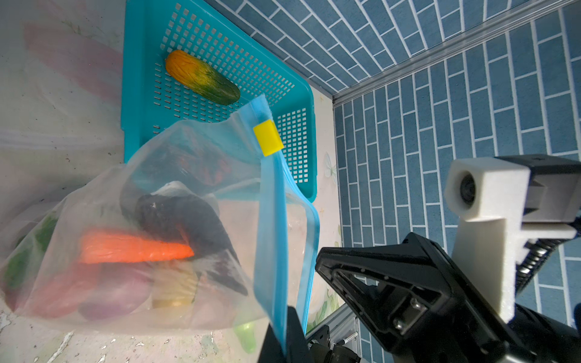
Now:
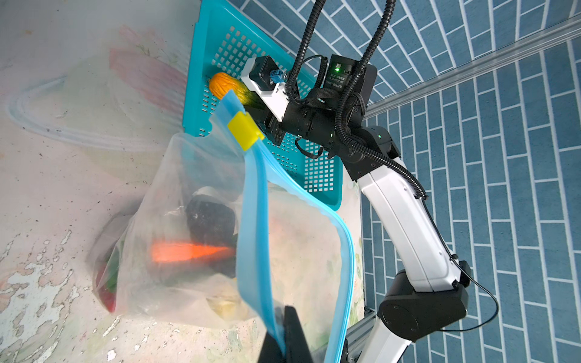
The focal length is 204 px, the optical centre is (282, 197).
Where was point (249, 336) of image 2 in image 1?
[225, 338]
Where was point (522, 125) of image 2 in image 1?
[489, 108]
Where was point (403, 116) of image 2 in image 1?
[378, 100]
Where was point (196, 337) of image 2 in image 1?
[164, 347]
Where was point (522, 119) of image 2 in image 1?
[489, 101]
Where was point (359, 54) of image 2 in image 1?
[331, 35]
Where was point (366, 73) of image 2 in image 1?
moved
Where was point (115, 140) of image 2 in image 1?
[43, 138]
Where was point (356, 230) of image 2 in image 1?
[336, 218]
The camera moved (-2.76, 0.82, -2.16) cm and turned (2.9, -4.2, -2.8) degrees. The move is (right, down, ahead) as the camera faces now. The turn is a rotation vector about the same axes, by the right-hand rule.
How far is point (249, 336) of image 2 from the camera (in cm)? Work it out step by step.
In image 1: (225, 338)
Lens distortion: small, but non-square pixels can throw off triangulation
Depth by eye ≈ 41.2 cm
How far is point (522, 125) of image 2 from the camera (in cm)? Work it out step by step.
In image 1: (489, 108)
Lens distortion: small
With the camera's turn undone = (489, 108) rotated by (-2.9, 4.2, 2.8) degrees = (521, 124)
Shift in x = 521 − 522 = -1 px, too small to triangulate
Depth by eye ≈ 52.5 cm
